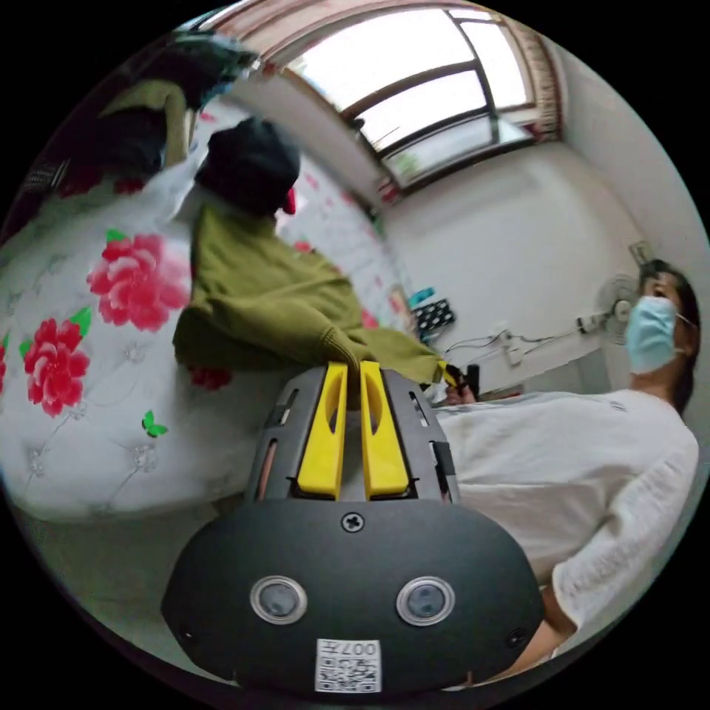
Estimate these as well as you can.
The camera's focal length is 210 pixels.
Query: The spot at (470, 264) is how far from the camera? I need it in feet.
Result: about 4.9 feet
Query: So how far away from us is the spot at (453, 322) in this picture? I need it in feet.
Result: about 5.3 feet
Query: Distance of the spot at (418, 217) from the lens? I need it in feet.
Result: about 5.6 feet
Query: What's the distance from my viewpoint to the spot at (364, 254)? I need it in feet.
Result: about 4.0 feet
